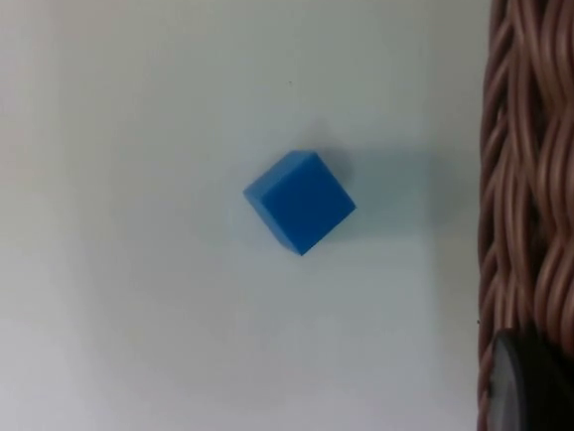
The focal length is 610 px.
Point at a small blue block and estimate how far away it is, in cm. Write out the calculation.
Position in the image: (299, 198)
Endpoints: (272, 166), (327, 233)
Apparent size = sqrt((327 - 272)^2 + (233 - 166)^2) = 87 px
Real size ≈ 3.7 cm
Depth = focal length * real size / apparent size = 610 * 3.7 / 87 = 25.9 cm
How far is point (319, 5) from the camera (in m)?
0.264
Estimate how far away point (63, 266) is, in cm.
23.7
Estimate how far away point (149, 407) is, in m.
0.252
